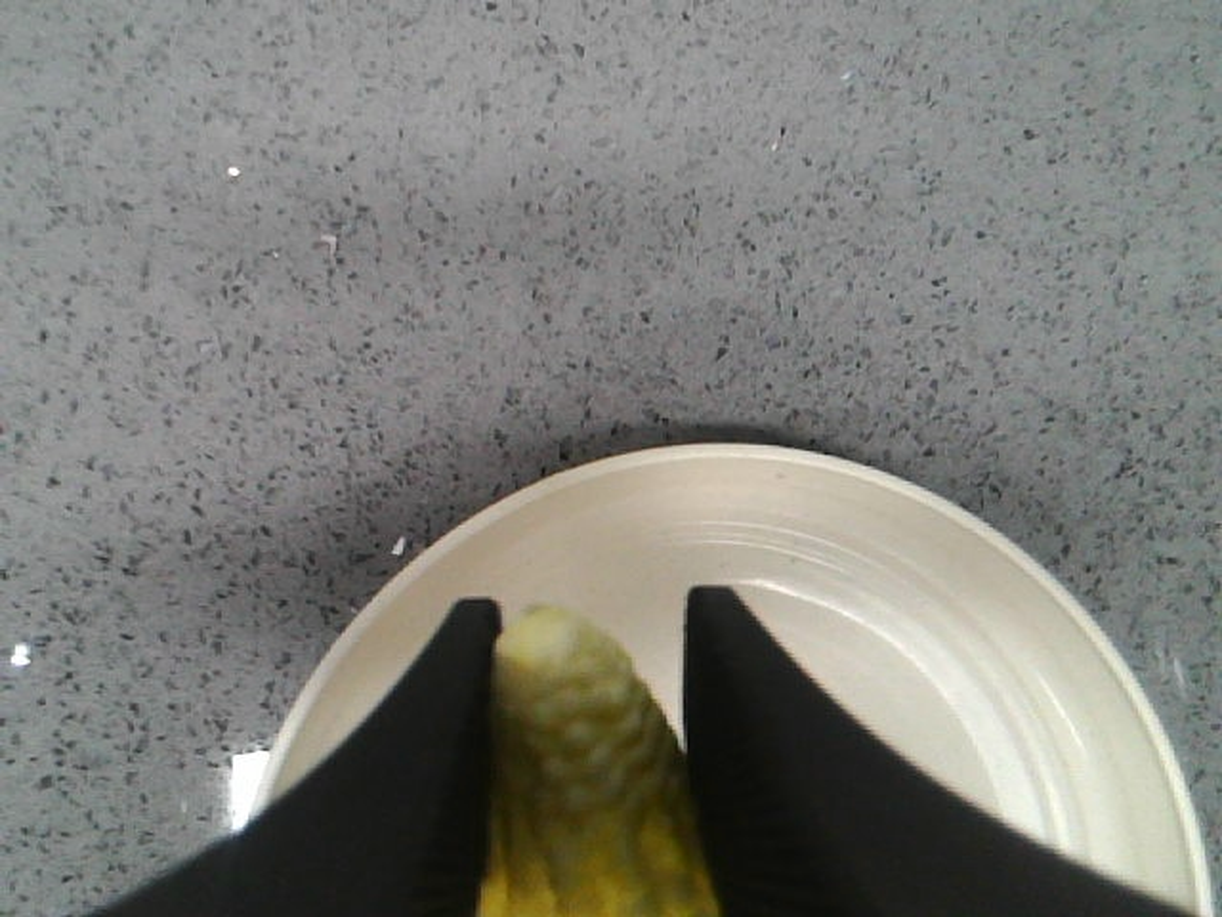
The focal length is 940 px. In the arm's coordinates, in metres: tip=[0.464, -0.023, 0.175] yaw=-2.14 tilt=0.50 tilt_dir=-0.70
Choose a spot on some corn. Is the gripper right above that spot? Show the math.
Corn: pixel (596, 839)
Spot straight below the gripper: (592, 656)
Gap right in the picture ≈ -0.001 m
Gap up in the picture ≈ -0.016 m
Picture right, in the arm's axes = (cos(yaw), sin(yaw)) = (cos(-2.14), sin(-2.14)) = (-0.539, -0.842)
Picture up, in the arm's axes = (-sin(yaw), cos(yaw)) = (0.842, -0.539)
Move = gap right · picture right + gap up · picture up = -0.001 · (-0.539, -0.842) + (-0.016) · (0.842, -0.539) = (-0.013, 0.009) m
Goal = tip + move = (0.464, -0.023) + (-0.013, 0.009) = (0.451, -0.014) m
Distance to move = √((-0.013)² + 0.009²) = 0.016 m
Lined up (within 0.02 m)? 0.016 < 0.02, so yes
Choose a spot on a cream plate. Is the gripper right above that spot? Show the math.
Cream plate: pixel (919, 616)
Spot straight below the gripper: (592, 656)
Gap right in the picture ≈ 0.083 m
Gap up in the picture ≈ -0.003 m
Picture right, in the arm's axes = (cos(yaw), sin(yaw)) = (cos(-2.14), sin(-2.14)) = (-0.539, -0.842)
Picture up, in the arm's axes = (-sin(yaw), cos(yaw)) = (0.842, -0.539)
Move = gap right · picture right + gap up · picture up = 0.083 · (-0.539, -0.842) + (-0.003) · (0.842, -0.539) = (-0.047, -0.068) m
Goal = tip + move = (0.464, -0.023) + (-0.047, -0.068) = (0.417, -0.091) m
Distance to move = √((-0.047)² + (-0.068)²) = 0.083 m
Lined up (within 0.02 m)? 0.083 ≥ 0.02, so no
